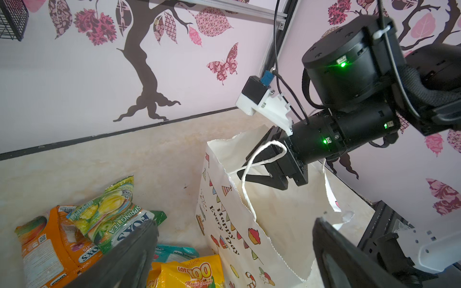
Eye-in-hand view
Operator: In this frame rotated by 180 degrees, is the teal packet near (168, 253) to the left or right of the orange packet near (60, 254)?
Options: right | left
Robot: left
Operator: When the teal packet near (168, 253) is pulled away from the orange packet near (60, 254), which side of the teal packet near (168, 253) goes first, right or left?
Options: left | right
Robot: right
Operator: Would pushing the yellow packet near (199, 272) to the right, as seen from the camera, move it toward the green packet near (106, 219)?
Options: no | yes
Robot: no
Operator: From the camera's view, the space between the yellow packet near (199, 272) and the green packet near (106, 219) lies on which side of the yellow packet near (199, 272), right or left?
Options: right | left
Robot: left
